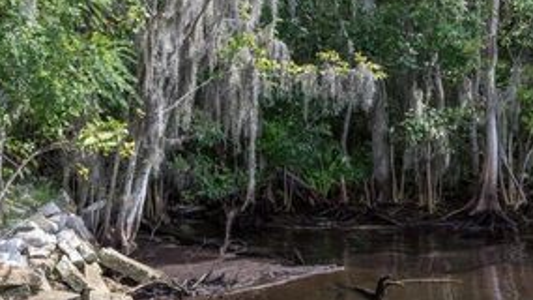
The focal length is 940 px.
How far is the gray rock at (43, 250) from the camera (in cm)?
1039.8
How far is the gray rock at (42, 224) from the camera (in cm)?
1120.3
